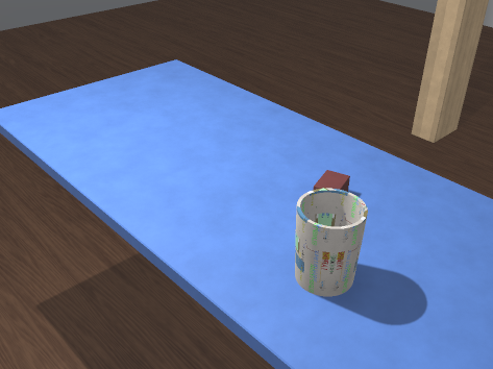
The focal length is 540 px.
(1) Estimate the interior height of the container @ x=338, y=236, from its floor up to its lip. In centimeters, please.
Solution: 12.5 centimetres
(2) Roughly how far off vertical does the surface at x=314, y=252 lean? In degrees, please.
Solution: 2°
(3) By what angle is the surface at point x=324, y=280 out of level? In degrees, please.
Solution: 87°
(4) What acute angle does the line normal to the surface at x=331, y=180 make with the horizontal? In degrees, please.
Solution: 90°
